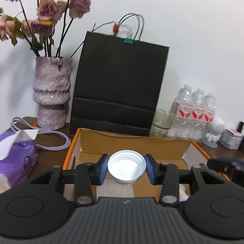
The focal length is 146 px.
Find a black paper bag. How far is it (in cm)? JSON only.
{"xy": [118, 88], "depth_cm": 41.3}
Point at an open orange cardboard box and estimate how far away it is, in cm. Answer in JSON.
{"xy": [132, 145], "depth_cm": 38.2}
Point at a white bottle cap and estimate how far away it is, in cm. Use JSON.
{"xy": [126, 167], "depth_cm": 12.9}
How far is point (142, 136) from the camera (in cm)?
37.7
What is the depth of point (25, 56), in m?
0.436
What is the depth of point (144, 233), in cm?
4.0
